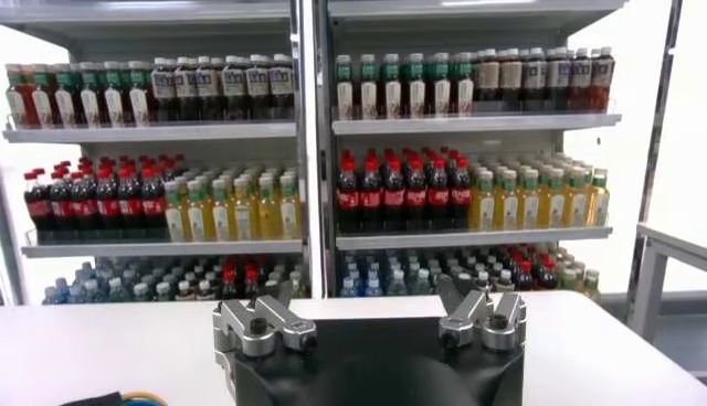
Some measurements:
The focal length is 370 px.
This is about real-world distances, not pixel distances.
How much is the distance from the point at (404,89) to the point at (619,18)? Answer: 107 centimeters
Work out how far the point at (28,49) is from the point at (73,137). Answer: 69 centimeters
Next: the point at (404,89) or the point at (112,317), which is closer to the camera? Answer: the point at (112,317)
Tell me how far into the scene the point at (619,18) sits, measured from the camera. Answer: 148 centimeters
What's the 3D distance the point at (112,317) to the point at (158,375)? Answer: 20 centimeters
how far away is the point at (158,375) from the camera in this shot Answer: 44 centimeters
Checking: how far is the point at (28,49) from my camera right now? Answer: 143 centimeters
What's the depth to the point at (482,115)? Answer: 113 centimeters
